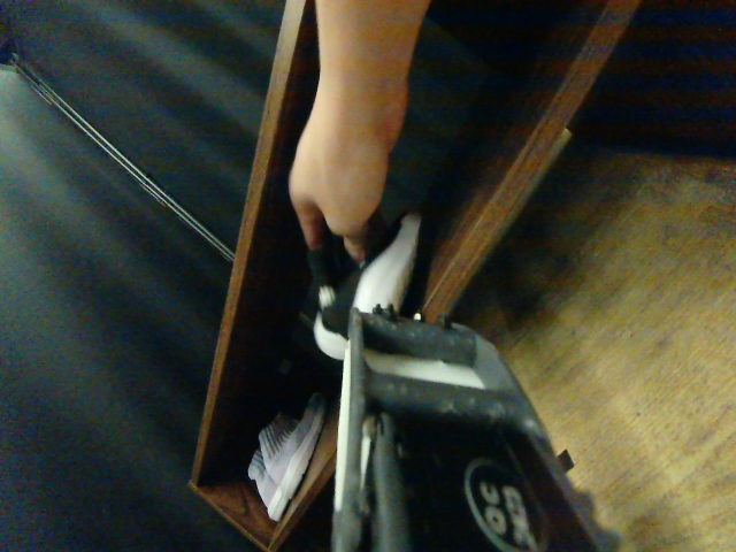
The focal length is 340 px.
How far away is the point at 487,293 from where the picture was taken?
384mm

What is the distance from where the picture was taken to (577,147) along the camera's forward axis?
0.339m
